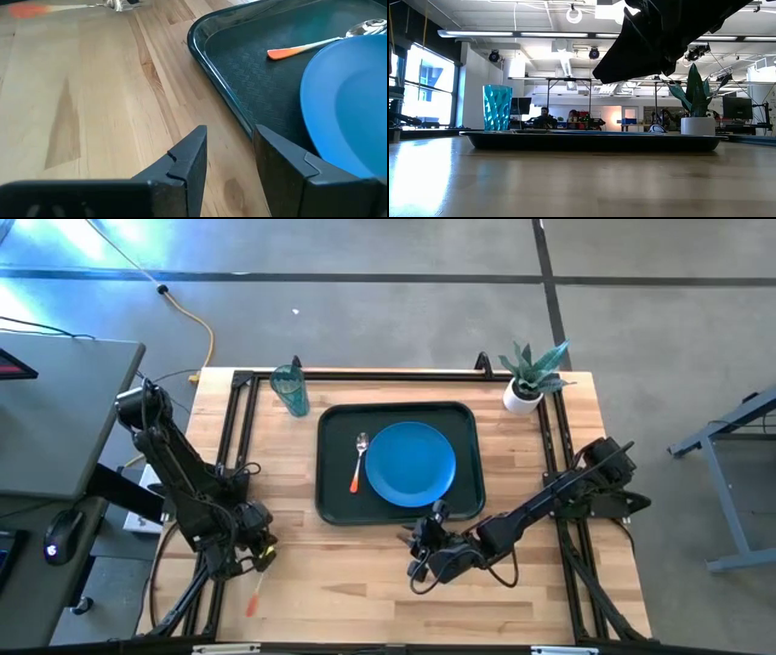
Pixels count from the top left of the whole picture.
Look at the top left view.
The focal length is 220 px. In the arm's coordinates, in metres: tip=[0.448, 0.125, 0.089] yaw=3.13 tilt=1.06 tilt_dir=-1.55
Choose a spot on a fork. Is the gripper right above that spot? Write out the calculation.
Fork: at (72, 7)
Going straight down, the gripper lands at: (230, 193)
Gap right in the picture ≈ -0.266 m
Gap up in the picture ≈ 0.314 m
Picture right, in the arm's axes = (cos(yaw), sin(yaw)) = (cos(3.13), sin(3.13)) = (-1.000, 0.012)
Picture up, in the arm's axes = (-sin(yaw), cos(yaw)) = (-0.012, -1.000)
Move = gap right × picture right + gap up × picture up = -0.266 × (-1.000, 0.012) + 0.314 × (-0.012, -1.000) = (0.262, -0.317) m
Target = tip + move = (0.448, 0.125) + (0.262, -0.317) = (0.710, -0.192) m
Length of the move = √(0.262² + (-0.317)²) = 0.411 m
Lined up (within 0.02 m)? 0.411 ≥ 0.02, so no
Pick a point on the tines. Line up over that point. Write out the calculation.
Tines: at (116, 4)
Going straight down, the gripper lands at: (230, 193)
Gap right in the picture ≈ -0.188 m
Gap up in the picture ≈ 0.321 m
Picture right, in the arm's axes = (cos(yaw), sin(yaw)) = (cos(3.13), sin(3.13)) = (-1.000, 0.012)
Picture up, in the arm's axes = (-sin(yaw), cos(yaw)) = (-0.012, -1.000)
Move = gap right × picture right + gap up × picture up = -0.188 × (-1.000, 0.012) + 0.321 × (-0.012, -1.000) = (0.184, -0.323) m
Target = tip + move = (0.448, 0.125) + (0.184, -0.323) = (0.632, -0.198) m
Length of the move = √(0.184² + (-0.323)²) = 0.372 m
Lined up before the move (within 0.02 m)? 0.372 ≥ 0.02, so no
